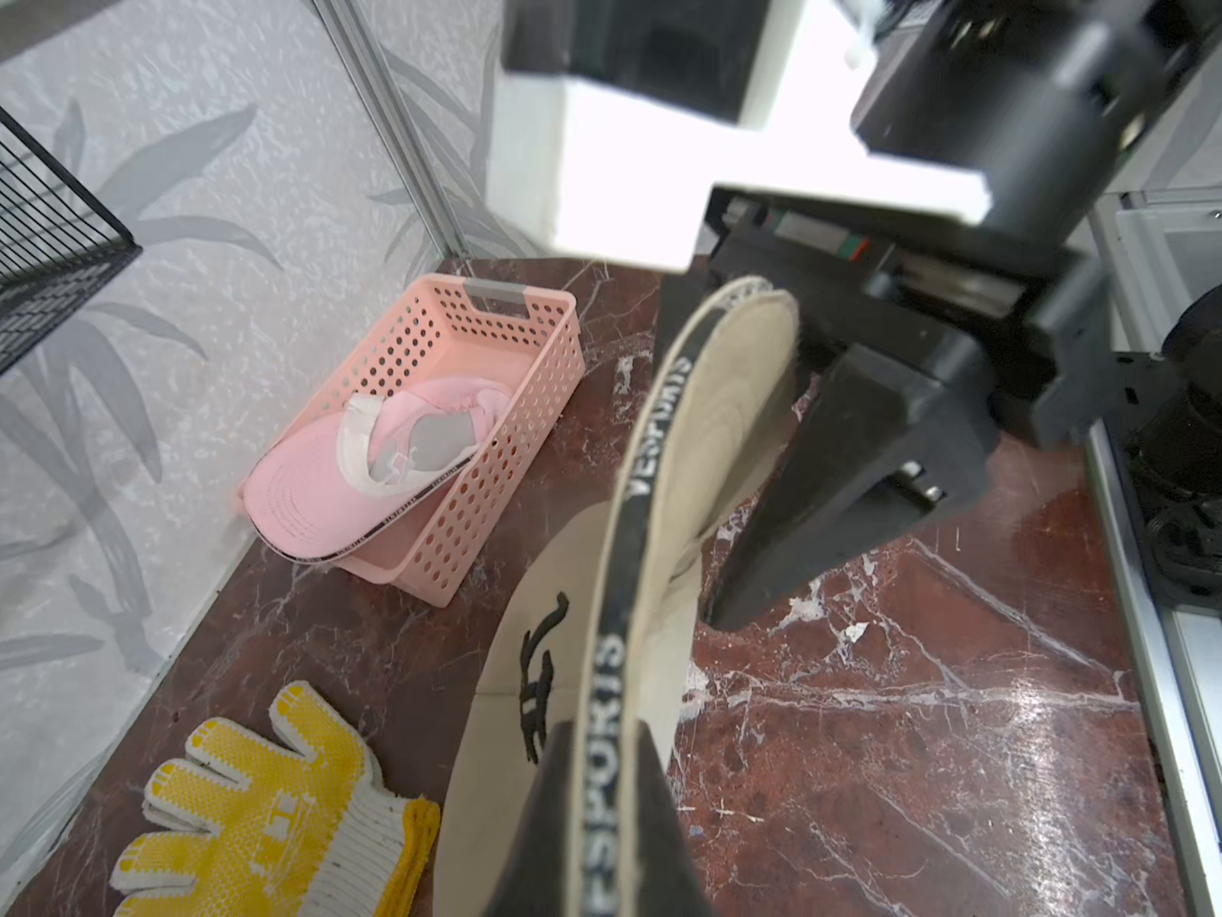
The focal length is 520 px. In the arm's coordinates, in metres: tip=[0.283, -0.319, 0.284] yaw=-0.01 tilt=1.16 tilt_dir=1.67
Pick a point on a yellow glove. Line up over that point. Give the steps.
Yellow glove: at (293, 838)
Going straight down, the gripper lands at: (707, 851)
Gap right in the image ≈ -0.272 m
Gap up in the image ≈ 0.009 m
Image right, in the arm's axes = (cos(yaw), sin(yaw)) = (cos(-0.01), sin(-0.01)) = (1.000, -0.010)
Image up, in the arm's axes = (-sin(yaw), cos(yaw)) = (0.010, 1.000)
Move = gap right × image right + gap up × image up = -0.272 × (1.000, -0.010) + 0.009 × (0.010, 1.000) = (-0.272, 0.012) m
Goal = tip + move = (0.283, -0.319) + (-0.272, 0.012) = (0.011, -0.307) m
Distance to move = √((-0.272)² + 0.012²) = 0.272 m
Lined up before the move (within 0.02 m)? 0.272 ≥ 0.02, so no
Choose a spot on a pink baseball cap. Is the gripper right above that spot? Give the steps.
Pink baseball cap: at (354, 469)
Going straight down, the gripper lands at: (707, 851)
Gap right in the image ≈ -0.271 m
Gap up in the image ≈ 0.257 m
Image right, in the arm's axes = (cos(yaw), sin(yaw)) = (cos(-0.01), sin(-0.01)) = (1.000, -0.010)
Image up, in the arm's axes = (-sin(yaw), cos(yaw)) = (0.010, 1.000)
Move = gap right × image right + gap up × image up = -0.271 × (1.000, -0.010) + 0.257 × (0.010, 1.000) = (-0.268, 0.260) m
Goal = tip + move = (0.283, -0.319) + (-0.268, 0.260) = (0.015, -0.059) m
Distance to move = √((-0.268)² + 0.260²) = 0.373 m
Lined up (within 0.02 m)? 0.373 ≥ 0.02, so no
